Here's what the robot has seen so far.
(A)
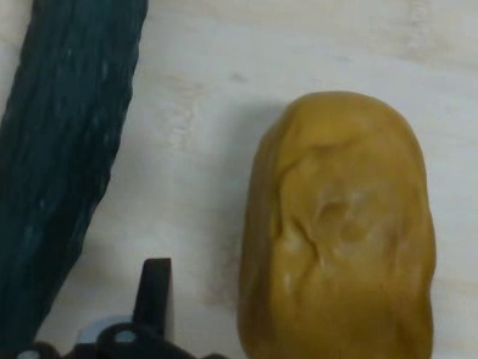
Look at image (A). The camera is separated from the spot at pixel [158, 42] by 24.5 cm.
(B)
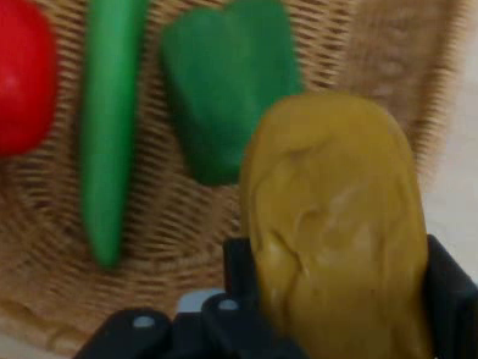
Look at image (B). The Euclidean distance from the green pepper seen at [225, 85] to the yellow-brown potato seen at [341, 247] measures 16.7 cm.
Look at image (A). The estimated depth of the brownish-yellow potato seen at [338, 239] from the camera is 18.8 cm.
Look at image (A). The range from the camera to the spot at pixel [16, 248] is 19.5 cm.
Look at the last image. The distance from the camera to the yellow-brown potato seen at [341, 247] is 17.0 cm.
